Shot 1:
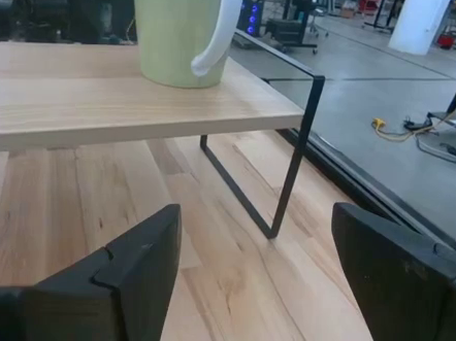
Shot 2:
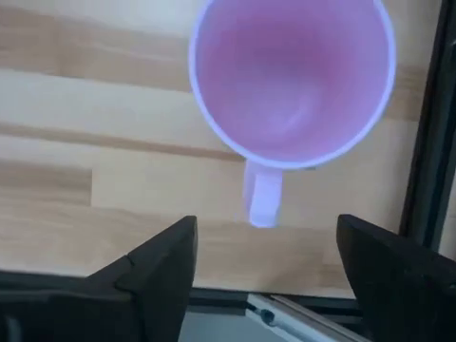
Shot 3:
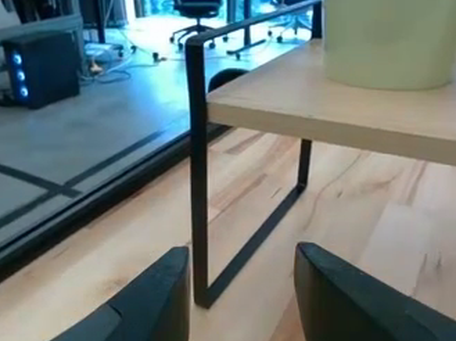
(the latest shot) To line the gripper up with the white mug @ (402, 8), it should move 10cm right and 6cm up.
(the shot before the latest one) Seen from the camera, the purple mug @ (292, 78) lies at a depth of 21cm.
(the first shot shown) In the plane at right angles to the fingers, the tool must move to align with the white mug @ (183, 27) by 4cm left and 6cm up.
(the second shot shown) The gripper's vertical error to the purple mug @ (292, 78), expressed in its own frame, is 4cm up.
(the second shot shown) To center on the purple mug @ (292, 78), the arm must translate right.
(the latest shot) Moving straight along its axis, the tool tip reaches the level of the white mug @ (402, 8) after 15cm.
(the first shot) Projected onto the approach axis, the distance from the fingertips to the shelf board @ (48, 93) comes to 15cm.
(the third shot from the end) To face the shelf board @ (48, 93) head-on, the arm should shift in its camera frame up.
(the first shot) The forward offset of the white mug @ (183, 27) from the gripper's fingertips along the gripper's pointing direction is 18cm.
